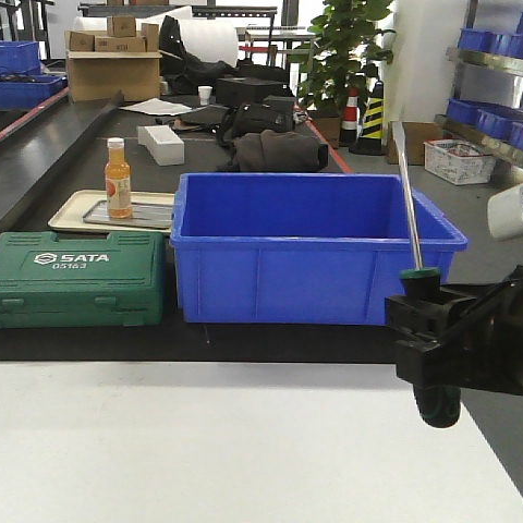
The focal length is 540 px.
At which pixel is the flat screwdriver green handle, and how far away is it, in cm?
(436, 406), 36.0 cm
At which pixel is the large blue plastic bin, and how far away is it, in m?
(258, 248), 0.869 m
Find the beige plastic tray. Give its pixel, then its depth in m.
(69, 210), 1.412 m
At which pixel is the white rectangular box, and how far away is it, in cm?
(167, 148), 178.9 cm
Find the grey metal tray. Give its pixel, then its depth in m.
(150, 215), 1.394 m
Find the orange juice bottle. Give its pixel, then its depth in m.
(117, 172), 1.330 m
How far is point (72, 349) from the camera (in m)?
0.932
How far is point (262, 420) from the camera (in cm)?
80.6
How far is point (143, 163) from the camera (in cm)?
183.5
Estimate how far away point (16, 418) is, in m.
0.810
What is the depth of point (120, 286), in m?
0.939
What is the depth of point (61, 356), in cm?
92.7
